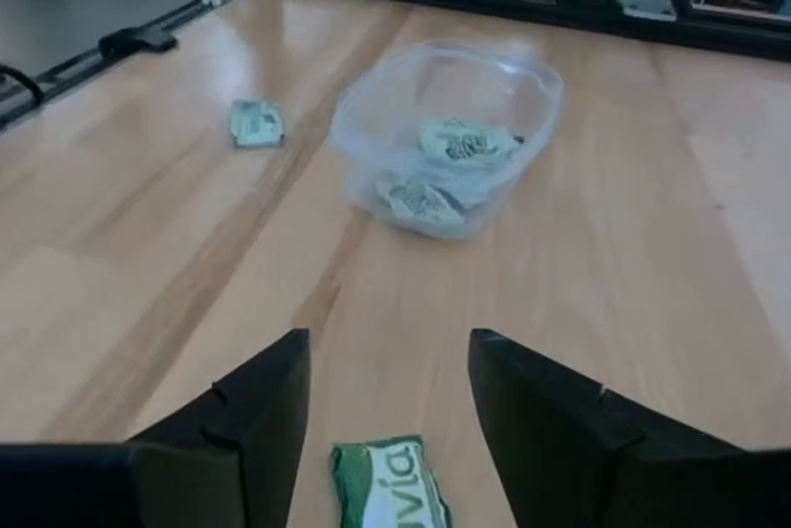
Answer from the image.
Distance, please: fingertips to the loose packet located at (383, 484).
Answer: about 5.5 cm
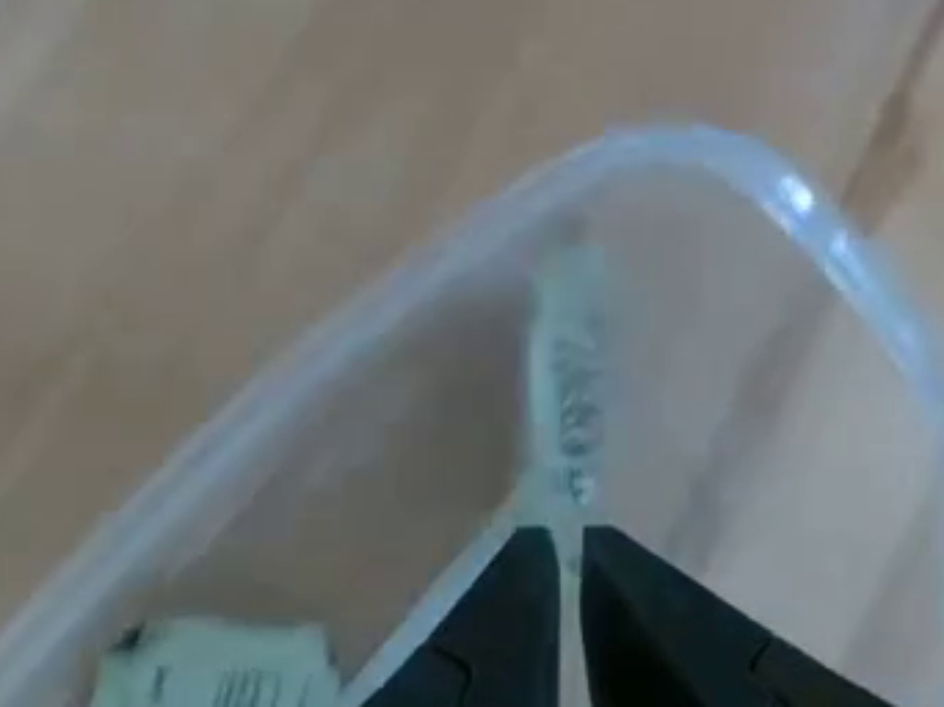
Distance, please: fingertips to the pale green packet located at (561, 390).
Answer: about 3.1 cm
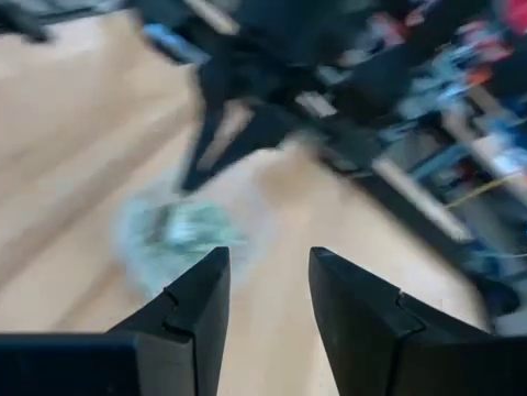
Distance, please: fingertips to the bin located at (177, 233).
Answer: about 21.0 cm
